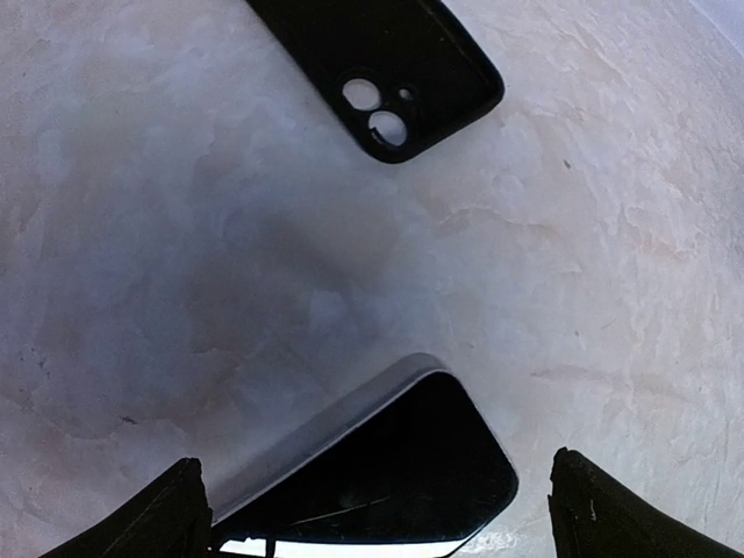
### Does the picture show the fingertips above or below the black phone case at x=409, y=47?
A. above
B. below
B.

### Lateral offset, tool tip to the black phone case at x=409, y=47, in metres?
right 0.015m

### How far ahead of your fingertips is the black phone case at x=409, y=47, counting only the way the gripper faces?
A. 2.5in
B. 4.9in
B.

